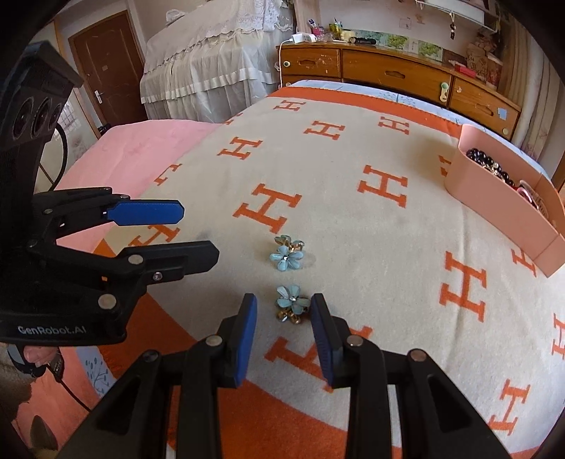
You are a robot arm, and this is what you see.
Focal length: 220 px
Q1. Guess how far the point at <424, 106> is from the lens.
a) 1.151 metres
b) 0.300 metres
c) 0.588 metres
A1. b

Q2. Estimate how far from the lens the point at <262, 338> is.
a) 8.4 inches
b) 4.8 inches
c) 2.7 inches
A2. b

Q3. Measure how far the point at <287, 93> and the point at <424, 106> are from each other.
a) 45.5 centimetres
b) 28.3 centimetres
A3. b

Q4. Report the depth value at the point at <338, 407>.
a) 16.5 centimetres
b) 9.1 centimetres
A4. b

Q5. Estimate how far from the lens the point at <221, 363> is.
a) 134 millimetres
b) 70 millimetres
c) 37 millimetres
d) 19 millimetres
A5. b

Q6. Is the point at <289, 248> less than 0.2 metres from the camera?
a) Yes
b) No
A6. a

